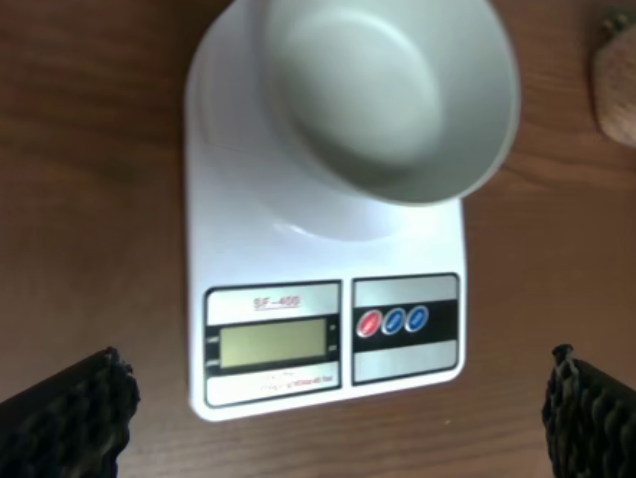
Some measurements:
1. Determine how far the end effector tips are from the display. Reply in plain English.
The display is 13.6cm away.
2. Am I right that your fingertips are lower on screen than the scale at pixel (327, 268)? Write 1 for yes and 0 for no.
1.
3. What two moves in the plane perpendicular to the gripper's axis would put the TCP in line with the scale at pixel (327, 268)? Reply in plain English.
You'd move 0.8cm left and 5.3cm down.
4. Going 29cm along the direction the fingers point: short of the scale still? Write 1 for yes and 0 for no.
0
